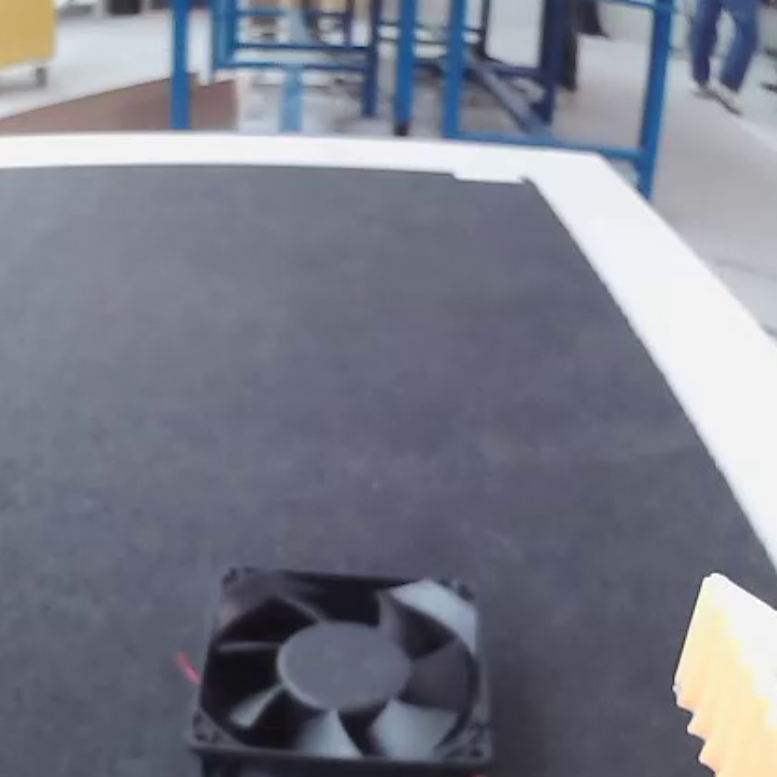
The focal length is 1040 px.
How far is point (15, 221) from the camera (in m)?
0.79
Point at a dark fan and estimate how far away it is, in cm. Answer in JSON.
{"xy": [342, 688], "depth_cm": 32.0}
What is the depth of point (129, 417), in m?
0.52
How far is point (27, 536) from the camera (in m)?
0.43
